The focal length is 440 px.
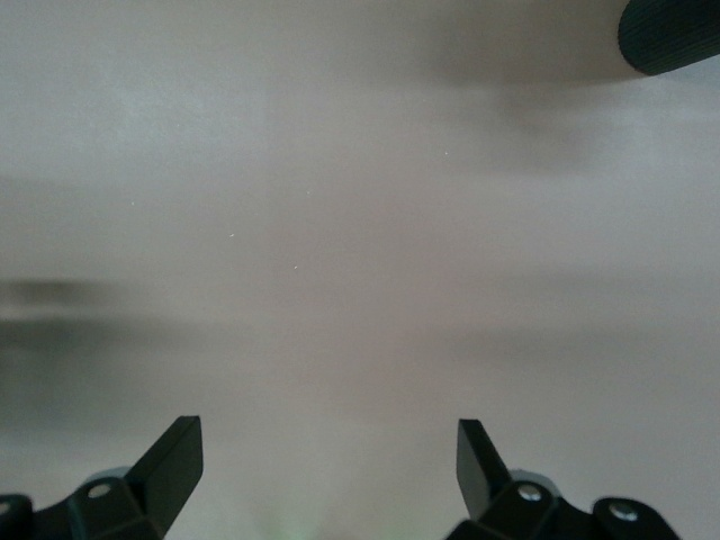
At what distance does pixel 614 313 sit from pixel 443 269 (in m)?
0.23

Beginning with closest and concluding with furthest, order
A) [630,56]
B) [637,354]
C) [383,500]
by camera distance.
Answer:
[630,56] < [637,354] < [383,500]

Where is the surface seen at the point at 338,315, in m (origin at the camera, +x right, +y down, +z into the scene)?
(-0.032, 0.057, 0.572)

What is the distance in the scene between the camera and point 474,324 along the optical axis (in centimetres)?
56.9

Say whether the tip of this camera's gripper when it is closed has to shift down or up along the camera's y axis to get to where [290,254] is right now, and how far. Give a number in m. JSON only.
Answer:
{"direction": "up", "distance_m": 0.081}

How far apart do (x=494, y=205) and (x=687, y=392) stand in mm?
371

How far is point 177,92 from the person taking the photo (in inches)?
20.31

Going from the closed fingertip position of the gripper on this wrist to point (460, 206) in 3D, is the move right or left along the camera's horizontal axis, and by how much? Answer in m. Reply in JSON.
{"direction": "right", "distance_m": 0.131}

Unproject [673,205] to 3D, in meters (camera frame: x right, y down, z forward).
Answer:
(0.380, -0.081, 0.528)

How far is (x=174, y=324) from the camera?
582 mm

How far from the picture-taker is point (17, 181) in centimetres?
54.5

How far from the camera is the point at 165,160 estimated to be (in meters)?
0.53

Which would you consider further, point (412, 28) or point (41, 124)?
point (41, 124)

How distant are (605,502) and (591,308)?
0.52 m

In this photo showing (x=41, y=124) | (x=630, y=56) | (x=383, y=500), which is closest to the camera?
(x=630, y=56)

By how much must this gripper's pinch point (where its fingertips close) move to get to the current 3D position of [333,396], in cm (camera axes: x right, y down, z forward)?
(-2.9, 11.2, 43.4)

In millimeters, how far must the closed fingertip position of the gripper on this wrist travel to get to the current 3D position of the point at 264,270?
418

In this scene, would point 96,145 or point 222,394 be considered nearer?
point 96,145

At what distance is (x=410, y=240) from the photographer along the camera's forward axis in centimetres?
54.7

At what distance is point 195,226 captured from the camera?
1.808 feet

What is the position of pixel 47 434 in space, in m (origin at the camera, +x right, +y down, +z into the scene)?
(-0.457, 0.237, 0.626)

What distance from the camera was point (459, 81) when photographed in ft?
1.66

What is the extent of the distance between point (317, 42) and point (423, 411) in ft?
1.60

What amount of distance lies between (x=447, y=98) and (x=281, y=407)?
456 millimetres

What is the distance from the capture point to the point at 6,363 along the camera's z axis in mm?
602

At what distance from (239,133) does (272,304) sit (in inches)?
8.56

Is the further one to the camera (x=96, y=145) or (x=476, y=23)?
(x=96, y=145)
